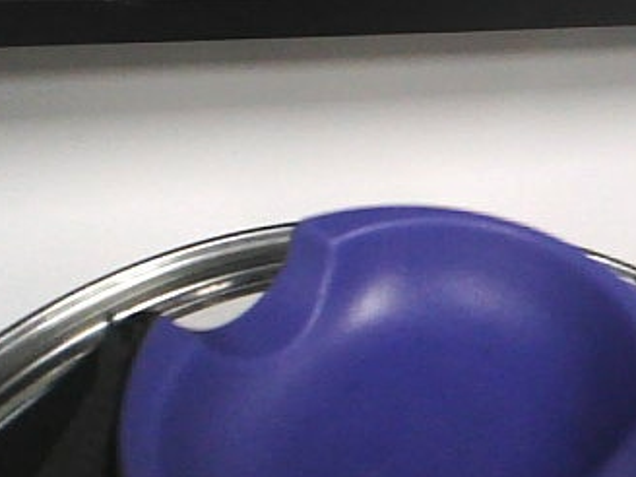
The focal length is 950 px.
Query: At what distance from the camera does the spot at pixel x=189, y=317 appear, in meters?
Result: 0.169
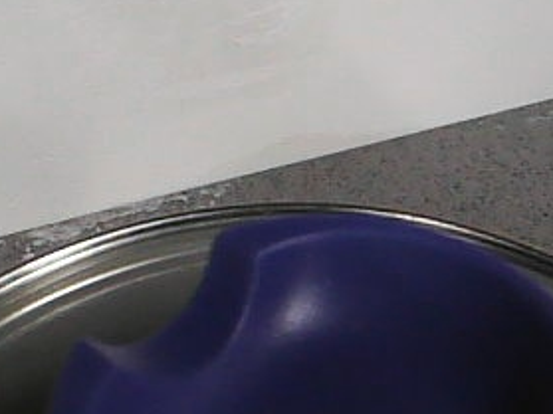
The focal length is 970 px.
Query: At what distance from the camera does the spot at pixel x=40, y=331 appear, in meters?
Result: 0.178
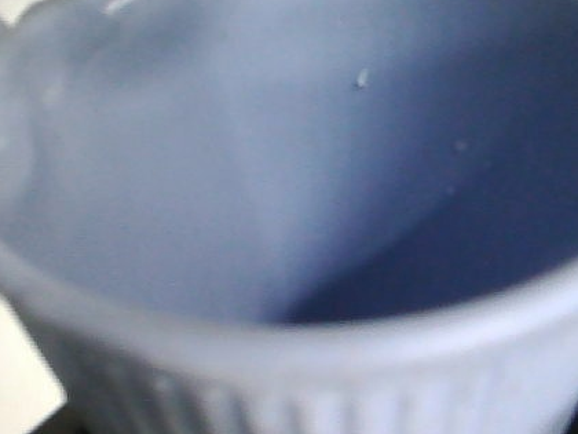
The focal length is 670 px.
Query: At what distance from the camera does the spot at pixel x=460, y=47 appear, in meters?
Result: 0.105
